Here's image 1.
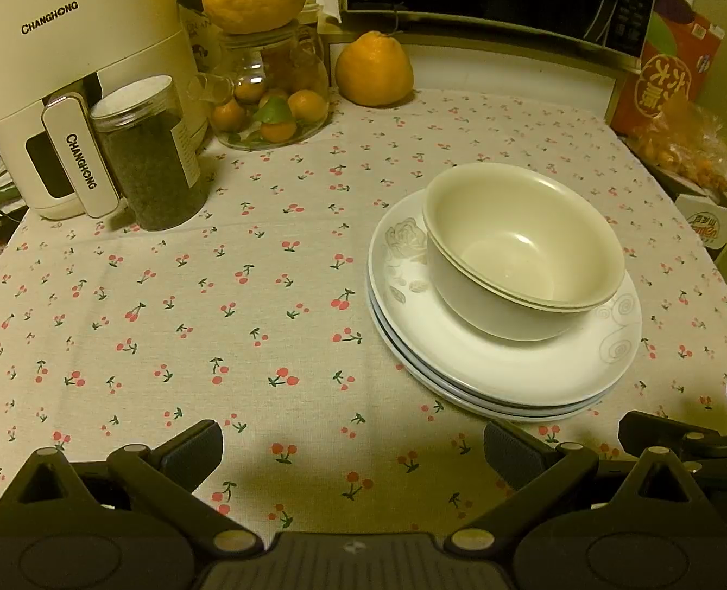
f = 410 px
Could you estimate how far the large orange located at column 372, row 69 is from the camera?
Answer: 16.7 in
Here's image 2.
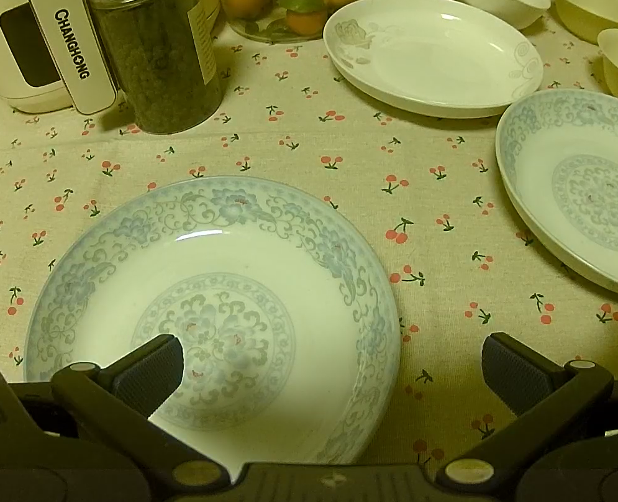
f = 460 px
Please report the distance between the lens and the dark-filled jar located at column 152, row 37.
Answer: 10.1 in
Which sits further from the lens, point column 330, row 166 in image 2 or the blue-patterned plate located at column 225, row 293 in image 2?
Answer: point column 330, row 166 in image 2
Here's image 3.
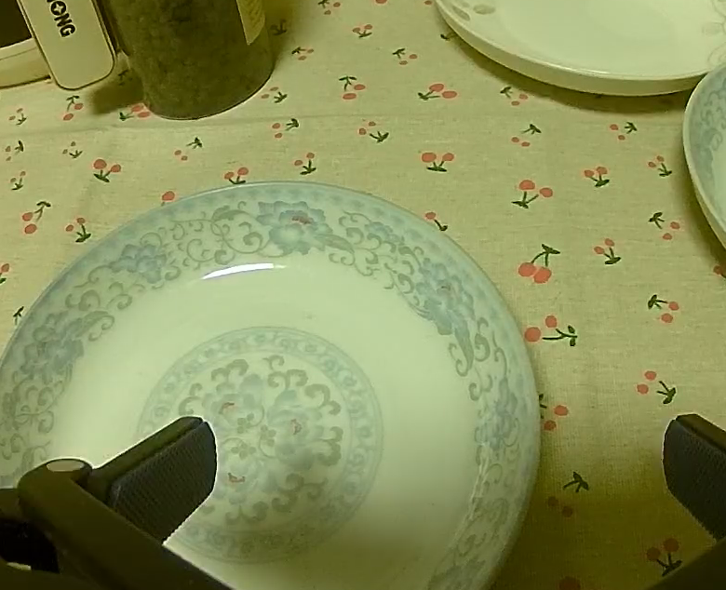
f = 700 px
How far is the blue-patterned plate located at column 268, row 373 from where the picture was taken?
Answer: 9.1 in
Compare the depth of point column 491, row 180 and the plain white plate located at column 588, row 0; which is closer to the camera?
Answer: point column 491, row 180
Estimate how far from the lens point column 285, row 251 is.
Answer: 10.0 in
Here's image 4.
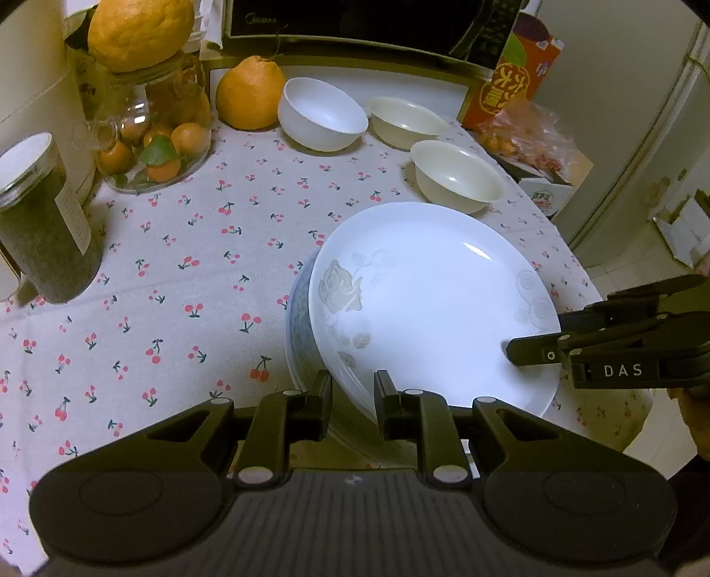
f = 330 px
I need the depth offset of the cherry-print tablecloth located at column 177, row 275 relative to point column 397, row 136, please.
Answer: -6.0 in
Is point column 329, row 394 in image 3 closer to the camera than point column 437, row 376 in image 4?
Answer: nope
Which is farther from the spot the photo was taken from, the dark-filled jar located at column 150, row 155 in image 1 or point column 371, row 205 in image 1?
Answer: point column 371, row 205 in image 1
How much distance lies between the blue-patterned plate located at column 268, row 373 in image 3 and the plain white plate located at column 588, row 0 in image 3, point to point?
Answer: 10.5 in
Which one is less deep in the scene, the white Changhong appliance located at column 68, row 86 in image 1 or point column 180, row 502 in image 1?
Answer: point column 180, row 502 in image 1
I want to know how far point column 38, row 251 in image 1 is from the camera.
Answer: 12.3 in
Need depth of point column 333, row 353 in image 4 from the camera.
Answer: 6.4 in
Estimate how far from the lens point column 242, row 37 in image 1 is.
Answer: 12.5 in
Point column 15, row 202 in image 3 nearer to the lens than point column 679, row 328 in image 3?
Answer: nope
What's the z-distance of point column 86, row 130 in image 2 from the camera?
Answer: 13.0 in
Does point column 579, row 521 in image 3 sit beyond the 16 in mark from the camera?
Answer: nope
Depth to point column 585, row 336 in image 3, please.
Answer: 9.1 in
